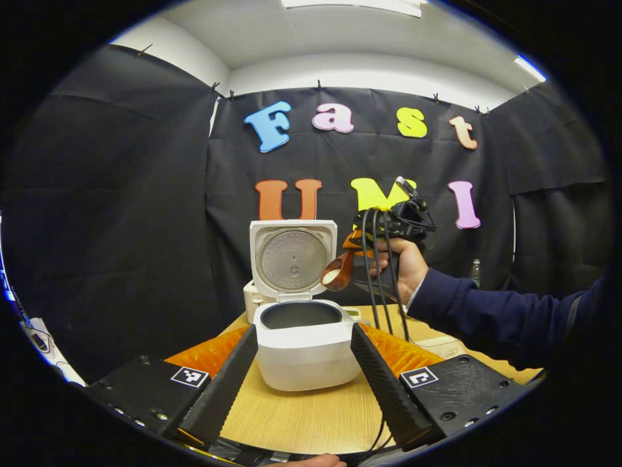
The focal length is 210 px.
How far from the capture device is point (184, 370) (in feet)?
0.210

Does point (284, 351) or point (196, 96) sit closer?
point (284, 351)

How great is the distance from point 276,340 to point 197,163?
0.999m

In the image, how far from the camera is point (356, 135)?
983 mm

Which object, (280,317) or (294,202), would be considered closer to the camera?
(280,317)

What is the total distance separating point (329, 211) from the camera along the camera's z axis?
3.220 feet

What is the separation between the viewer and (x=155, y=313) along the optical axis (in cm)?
60.5

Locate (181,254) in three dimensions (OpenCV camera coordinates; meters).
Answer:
(-0.578, 0.105, 0.786)

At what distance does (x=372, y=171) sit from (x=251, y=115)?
77.6 centimetres

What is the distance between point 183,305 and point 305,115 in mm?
1256

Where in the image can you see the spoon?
[339,272]

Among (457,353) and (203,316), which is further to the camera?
(203,316)

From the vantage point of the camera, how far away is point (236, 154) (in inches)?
38.44

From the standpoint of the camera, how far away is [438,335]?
20.00 inches

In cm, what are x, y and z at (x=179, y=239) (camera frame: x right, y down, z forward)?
(-58.5, 2.6, 78.5)

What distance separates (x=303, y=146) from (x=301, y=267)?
0.760 meters

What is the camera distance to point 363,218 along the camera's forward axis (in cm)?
33.2

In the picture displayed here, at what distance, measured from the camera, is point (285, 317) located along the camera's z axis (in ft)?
1.566
